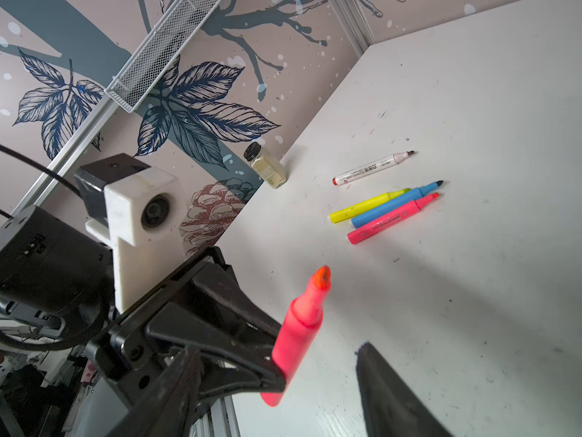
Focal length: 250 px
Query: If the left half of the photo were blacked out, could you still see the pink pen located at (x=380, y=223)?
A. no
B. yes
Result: B
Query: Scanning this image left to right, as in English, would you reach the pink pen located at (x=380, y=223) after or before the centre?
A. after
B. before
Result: A
